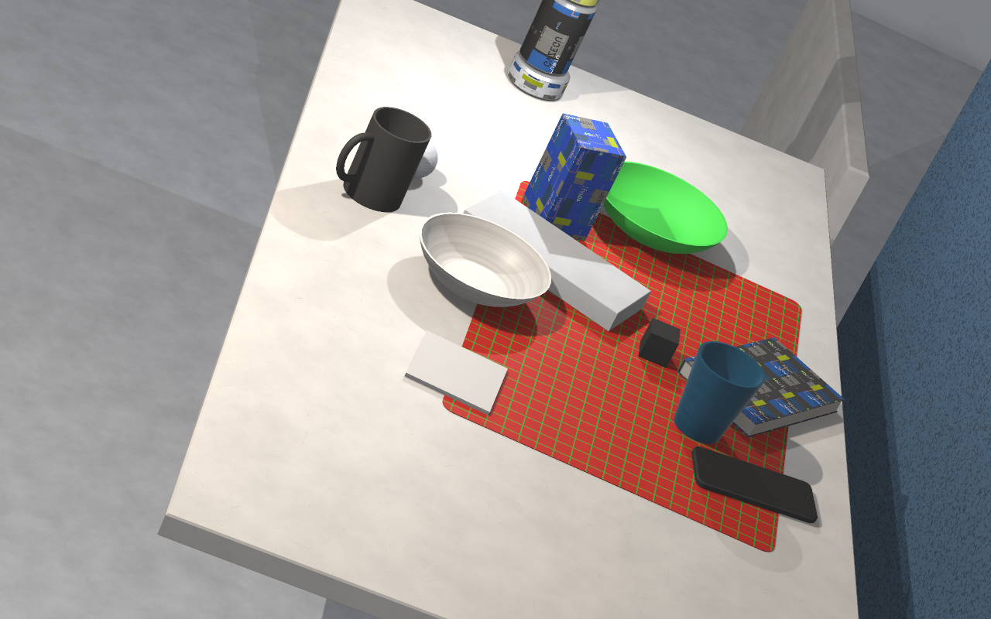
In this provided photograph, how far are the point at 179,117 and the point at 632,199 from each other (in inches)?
58.35

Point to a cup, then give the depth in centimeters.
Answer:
(717, 391), 284.6 centimeters

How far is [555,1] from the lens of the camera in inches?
134.56

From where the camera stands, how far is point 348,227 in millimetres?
2980

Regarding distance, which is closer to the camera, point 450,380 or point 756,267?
point 450,380

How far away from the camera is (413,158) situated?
3010 millimetres

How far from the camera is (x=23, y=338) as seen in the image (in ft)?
12.54

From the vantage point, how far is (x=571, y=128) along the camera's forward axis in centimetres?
312.3

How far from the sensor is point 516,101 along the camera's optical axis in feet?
11.30

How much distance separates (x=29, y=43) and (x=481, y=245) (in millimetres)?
1806

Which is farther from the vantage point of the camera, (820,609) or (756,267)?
(756,267)

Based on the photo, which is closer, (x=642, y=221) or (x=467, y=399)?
(x=467, y=399)

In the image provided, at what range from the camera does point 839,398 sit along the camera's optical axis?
3069 millimetres

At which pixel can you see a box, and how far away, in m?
(569, 264), 3.060 m

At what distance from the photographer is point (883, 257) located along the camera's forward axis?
371.1 centimetres

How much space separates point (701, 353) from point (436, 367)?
1.051 feet

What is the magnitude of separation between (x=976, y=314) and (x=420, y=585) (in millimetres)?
1040

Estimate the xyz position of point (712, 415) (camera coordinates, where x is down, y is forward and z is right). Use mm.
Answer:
(123, 2867, 251)

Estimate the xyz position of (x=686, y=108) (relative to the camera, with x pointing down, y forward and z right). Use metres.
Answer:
(-0.445, 5.492, 0.423)
